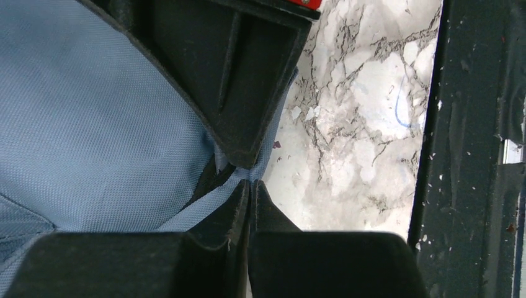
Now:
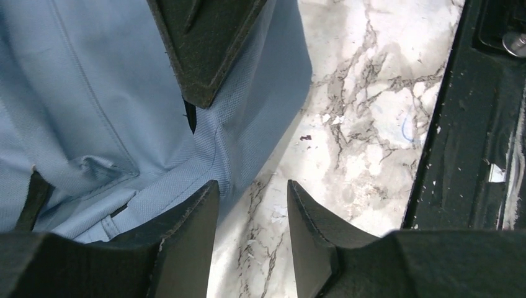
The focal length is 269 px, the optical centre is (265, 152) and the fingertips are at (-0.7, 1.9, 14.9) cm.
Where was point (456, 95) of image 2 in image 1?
[457, 53]
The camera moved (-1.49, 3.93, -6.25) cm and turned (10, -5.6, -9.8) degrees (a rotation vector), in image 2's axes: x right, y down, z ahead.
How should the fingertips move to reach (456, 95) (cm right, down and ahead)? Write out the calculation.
In image 1: (457, 53)
Lens distortion: small
Without the rotation = (457, 53) rotated by (-10, 5.6, 9.8) degrees = (502, 135)
Disparity in x = 502 - 456 = 46 px
Pixels from centre = 502 - 265 = 237 px
Depth = (focal length * move right - pixels from centre * move ahead) / disparity = (269 * (-1.49) - 237 * (-6.25)) / 46 = (-400.81 - (-1481.25)) / 46 = 1080.44 / 46 = 23.5 cm
Right of the camera ~ 16.9 cm
Down from the camera ~ -5.0 cm
From the fingertips = (right, down, depth) - fingertips = (16.9, -5.0, 23.5) - (-0.7, 1.9, 14.9) = (17.6, -6.9, 8.6) cm
Between the fingers? no
